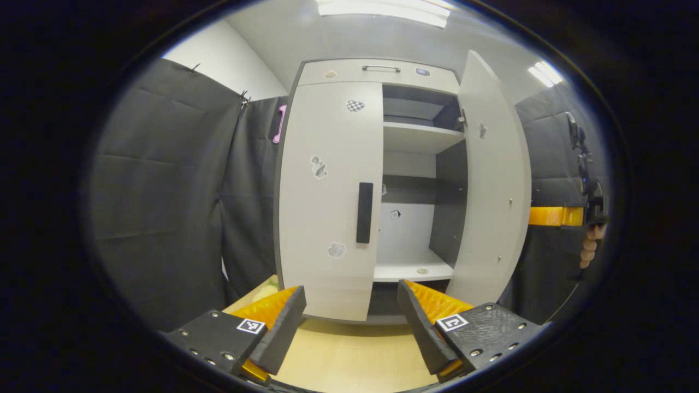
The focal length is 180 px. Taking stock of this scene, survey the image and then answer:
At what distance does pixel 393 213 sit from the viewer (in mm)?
680

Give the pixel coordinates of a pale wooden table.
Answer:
(349, 361)

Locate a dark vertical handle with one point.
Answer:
[364, 213]

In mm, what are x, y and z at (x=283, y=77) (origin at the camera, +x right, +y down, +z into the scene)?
(-1026, -2154, 1967)

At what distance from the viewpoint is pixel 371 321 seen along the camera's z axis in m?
0.436

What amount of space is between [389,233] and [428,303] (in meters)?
0.613

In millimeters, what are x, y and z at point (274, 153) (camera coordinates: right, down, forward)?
(-453, -315, 968)

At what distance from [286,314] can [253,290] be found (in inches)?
34.24

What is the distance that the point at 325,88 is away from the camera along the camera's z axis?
41.0cm

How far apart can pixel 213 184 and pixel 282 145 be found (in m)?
0.742

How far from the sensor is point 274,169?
958mm

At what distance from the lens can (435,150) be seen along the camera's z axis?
0.576 metres

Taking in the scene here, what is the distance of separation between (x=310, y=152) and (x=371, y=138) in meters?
0.155

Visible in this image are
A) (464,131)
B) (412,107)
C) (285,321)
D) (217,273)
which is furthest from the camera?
(217,273)

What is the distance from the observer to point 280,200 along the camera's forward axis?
431mm

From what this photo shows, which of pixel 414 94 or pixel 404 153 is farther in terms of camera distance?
pixel 404 153

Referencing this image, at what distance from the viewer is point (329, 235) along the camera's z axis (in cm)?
42.1

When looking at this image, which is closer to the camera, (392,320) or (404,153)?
(392,320)

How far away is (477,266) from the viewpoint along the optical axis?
0.299 m
